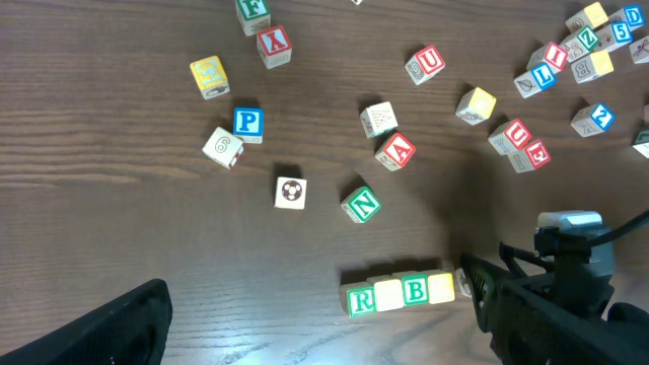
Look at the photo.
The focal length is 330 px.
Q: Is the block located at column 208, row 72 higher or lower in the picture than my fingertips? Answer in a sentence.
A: The block located at column 208, row 72 is higher in the picture.
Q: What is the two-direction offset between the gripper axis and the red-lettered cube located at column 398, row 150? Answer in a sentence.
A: It's 7.9 cm right and 5.7 cm down.
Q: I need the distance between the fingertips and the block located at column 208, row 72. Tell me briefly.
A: 31.0 cm in a straight line.
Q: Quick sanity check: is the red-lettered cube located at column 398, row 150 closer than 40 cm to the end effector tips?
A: Yep.
